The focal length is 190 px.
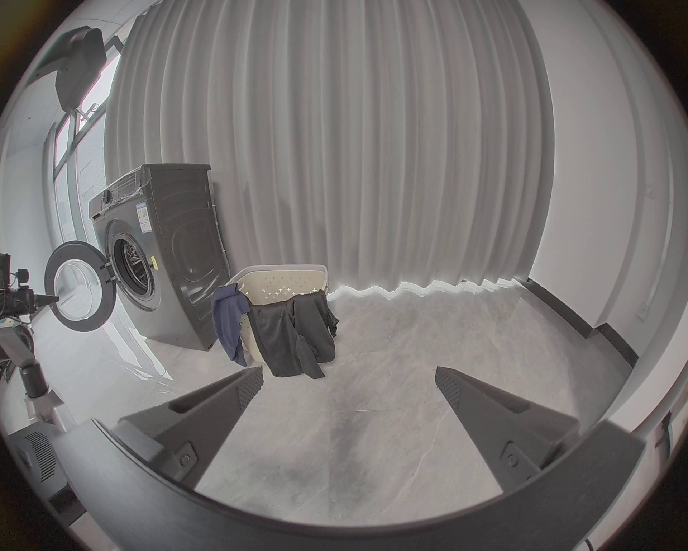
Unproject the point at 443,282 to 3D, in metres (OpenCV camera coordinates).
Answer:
(0.717, 0.050, 1.256)

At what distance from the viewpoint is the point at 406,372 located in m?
0.68

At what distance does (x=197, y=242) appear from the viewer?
70.4cm

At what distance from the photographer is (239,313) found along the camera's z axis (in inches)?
20.49

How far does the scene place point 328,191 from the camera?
903mm

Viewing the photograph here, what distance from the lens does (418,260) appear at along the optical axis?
1.15 m

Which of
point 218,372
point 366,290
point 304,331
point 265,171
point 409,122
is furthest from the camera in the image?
point 366,290

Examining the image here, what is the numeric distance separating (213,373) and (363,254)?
3.229 feet

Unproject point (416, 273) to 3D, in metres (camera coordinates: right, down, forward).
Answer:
(0.484, -0.014, 1.193)

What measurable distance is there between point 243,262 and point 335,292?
64.3 centimetres

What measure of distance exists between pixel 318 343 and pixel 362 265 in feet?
2.11

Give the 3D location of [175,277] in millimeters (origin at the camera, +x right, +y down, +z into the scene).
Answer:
(-666, 10, 574)

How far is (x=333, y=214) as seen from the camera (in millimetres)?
973

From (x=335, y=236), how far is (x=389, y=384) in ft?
2.56

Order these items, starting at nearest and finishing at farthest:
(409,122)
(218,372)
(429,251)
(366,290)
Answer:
1. (218,372)
2. (409,122)
3. (429,251)
4. (366,290)

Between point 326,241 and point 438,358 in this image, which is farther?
point 326,241

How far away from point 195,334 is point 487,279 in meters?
1.90

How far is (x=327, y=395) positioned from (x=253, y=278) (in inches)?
22.41

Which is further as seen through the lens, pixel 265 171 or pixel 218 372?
pixel 265 171

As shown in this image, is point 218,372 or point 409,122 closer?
point 218,372

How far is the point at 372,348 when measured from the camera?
0.81m

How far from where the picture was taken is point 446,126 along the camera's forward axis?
73.6 centimetres

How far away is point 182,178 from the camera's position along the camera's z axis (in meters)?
0.56
